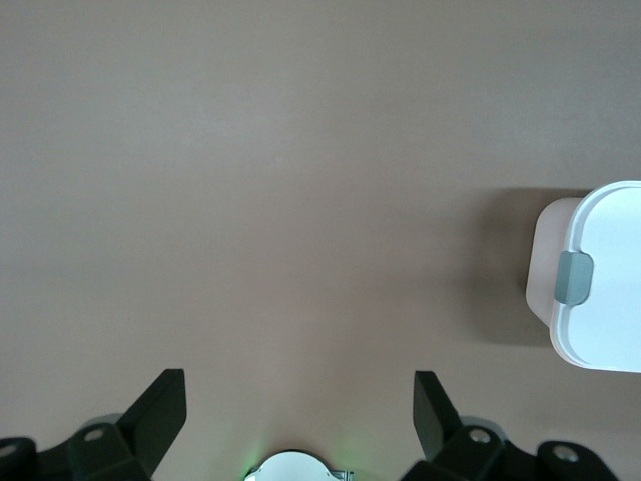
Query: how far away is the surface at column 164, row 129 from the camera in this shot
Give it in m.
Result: 0.609 metres
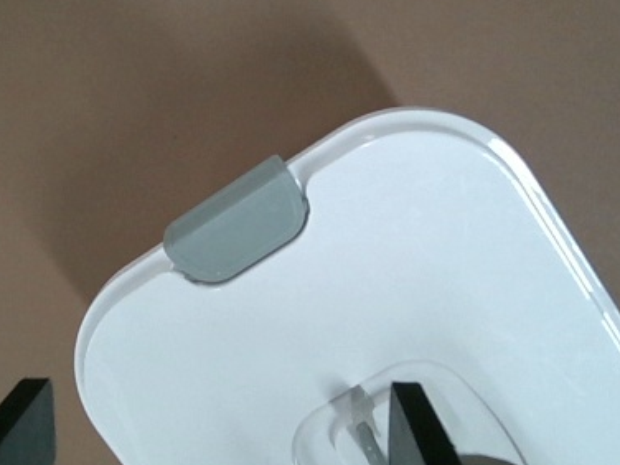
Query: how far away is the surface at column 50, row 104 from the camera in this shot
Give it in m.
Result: 0.413 metres
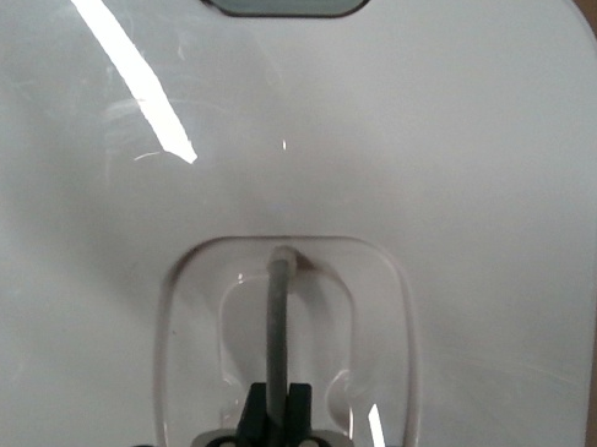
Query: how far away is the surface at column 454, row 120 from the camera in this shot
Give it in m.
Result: 0.161 metres
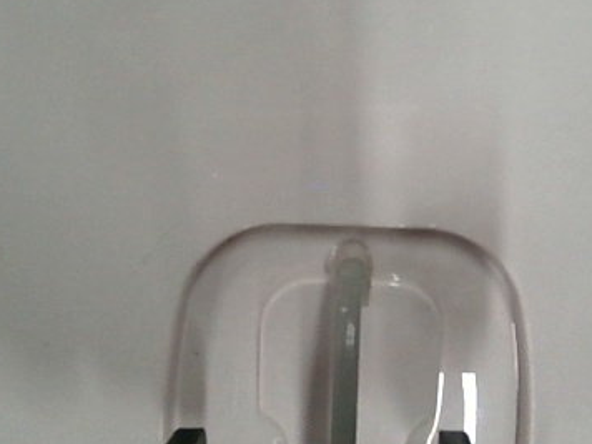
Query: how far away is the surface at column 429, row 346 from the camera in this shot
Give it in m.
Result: 0.166 metres
